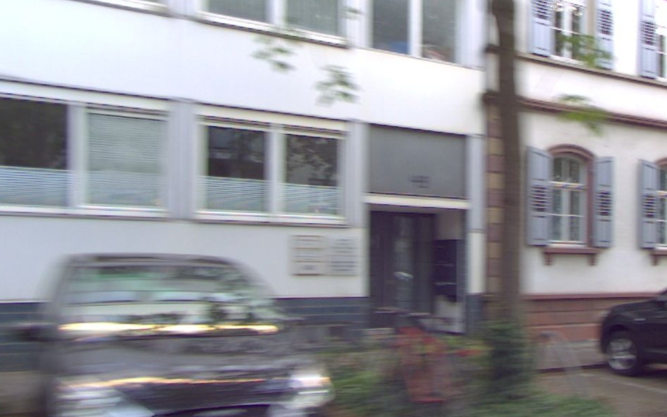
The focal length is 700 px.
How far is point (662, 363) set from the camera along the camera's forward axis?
10299mm

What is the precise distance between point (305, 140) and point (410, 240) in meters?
2.70

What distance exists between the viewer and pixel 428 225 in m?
13.5

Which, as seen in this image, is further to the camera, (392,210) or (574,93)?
(392,210)

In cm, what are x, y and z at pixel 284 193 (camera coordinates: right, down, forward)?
(-75, -21, 1139)

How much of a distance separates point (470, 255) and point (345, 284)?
2.52m

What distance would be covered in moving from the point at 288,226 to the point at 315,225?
1.49 feet

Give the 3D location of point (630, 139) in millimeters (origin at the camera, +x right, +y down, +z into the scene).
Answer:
(6309, -1432, 14315)

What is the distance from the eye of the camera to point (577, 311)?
44.3 ft

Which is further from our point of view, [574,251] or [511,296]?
[574,251]

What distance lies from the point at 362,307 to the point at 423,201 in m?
2.16

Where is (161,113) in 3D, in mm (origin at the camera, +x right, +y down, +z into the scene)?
(-2446, -1300, 10669)

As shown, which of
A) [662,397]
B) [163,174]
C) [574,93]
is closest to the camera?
[574,93]

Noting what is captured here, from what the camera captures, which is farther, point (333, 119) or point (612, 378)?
point (333, 119)

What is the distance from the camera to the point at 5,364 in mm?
9595

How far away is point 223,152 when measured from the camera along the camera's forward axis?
52.9 ft

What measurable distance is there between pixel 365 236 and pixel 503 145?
7.14 metres

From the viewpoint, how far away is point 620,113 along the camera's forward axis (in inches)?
553

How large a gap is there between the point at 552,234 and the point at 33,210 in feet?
29.8

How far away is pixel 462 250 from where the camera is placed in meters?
12.6

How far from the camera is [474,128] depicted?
12791mm

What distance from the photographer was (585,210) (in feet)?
45.1

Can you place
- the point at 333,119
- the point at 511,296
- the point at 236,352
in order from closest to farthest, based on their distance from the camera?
1. the point at 236,352
2. the point at 511,296
3. the point at 333,119
